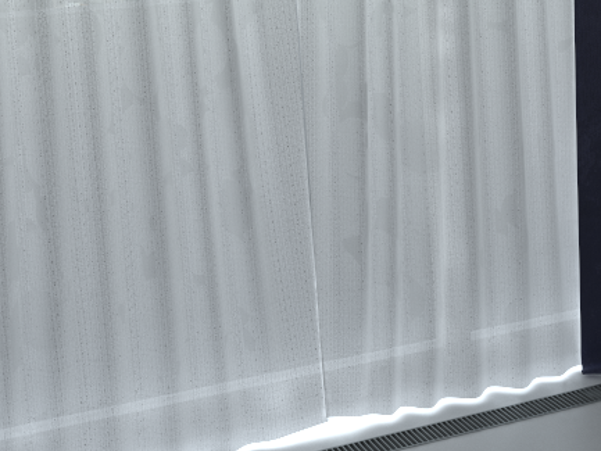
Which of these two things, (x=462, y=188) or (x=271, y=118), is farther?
(x=462, y=188)

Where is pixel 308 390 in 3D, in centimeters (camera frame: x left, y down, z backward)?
(-3, 48, -372)

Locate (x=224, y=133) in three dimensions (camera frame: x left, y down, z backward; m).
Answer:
(0.21, -0.26, -3.47)

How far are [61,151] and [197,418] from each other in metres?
0.88

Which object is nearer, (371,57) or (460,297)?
(371,57)

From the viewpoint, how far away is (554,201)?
3.86 meters

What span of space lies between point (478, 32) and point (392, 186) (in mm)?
545

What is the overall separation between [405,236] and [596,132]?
703 mm

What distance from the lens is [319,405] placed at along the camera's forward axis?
3748mm

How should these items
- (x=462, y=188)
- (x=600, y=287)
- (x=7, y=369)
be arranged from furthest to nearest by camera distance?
(x=600, y=287) > (x=462, y=188) > (x=7, y=369)

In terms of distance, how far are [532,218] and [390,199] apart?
52cm

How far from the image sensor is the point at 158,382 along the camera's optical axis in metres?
3.55

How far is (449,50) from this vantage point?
3653mm

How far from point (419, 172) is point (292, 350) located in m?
0.64

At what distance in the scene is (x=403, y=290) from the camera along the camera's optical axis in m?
3.79

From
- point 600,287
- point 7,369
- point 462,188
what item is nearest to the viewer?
point 7,369

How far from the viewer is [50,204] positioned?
332 cm

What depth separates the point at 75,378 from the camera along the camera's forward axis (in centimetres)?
350

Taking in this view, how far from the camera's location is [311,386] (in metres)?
3.72

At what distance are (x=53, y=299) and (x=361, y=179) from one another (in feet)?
3.00

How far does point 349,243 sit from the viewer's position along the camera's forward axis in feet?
12.0

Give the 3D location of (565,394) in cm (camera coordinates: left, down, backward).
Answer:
(-83, 53, -389)
